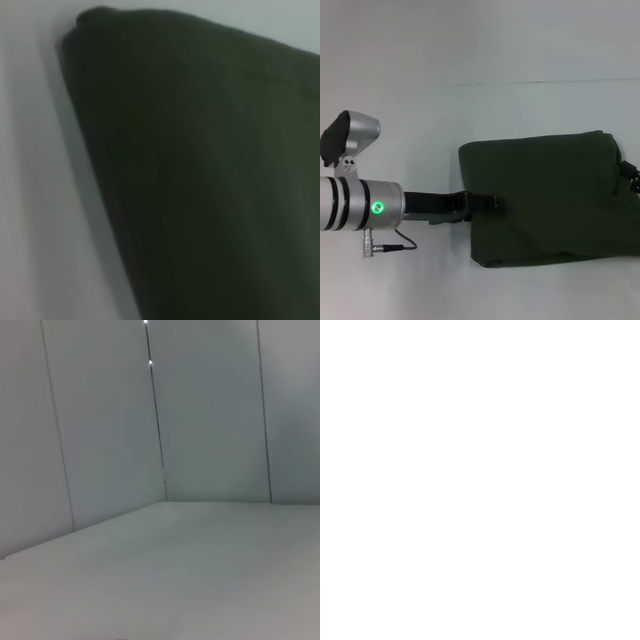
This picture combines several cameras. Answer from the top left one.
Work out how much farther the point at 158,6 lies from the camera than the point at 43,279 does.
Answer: 8.5 cm
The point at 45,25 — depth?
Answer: 21.2 cm
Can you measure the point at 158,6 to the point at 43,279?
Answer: 12.4 cm
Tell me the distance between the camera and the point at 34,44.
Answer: 20.5 cm
